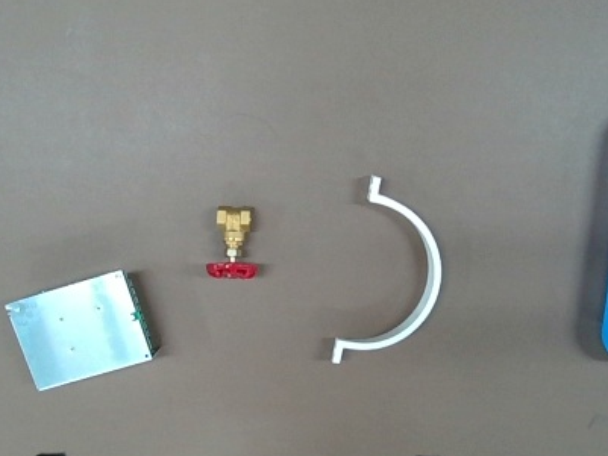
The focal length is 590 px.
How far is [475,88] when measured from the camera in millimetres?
612

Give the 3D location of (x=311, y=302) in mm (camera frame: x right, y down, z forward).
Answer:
(8, 80, 629)

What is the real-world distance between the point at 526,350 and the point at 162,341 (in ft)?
1.300

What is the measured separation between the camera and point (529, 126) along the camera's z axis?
61.6 cm

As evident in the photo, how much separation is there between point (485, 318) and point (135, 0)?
490 mm

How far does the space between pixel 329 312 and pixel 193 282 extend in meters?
0.150

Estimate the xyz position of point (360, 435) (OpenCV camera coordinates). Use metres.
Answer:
(0.062, 0.232, 0.645)

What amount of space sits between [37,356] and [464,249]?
1.515 feet

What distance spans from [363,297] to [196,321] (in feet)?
0.597

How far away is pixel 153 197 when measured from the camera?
2.018 feet

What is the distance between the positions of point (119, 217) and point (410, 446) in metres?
0.407

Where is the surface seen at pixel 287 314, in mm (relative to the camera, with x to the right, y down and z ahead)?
(-18, 94, 630)

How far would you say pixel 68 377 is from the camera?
1.947 ft

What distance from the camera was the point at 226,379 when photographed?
2.086ft

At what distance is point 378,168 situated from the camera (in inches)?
24.31

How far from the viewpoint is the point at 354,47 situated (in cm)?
60.5

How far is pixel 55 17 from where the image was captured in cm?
59.6

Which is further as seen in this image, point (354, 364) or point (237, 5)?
point (354, 364)

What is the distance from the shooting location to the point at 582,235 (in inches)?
24.74
